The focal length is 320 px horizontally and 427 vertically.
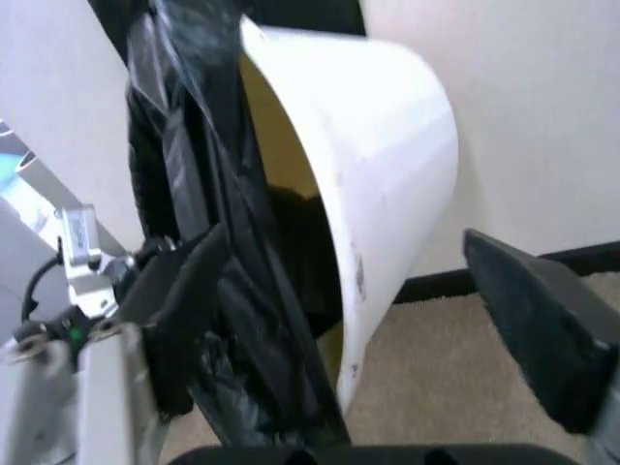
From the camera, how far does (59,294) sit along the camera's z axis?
3.760 feet

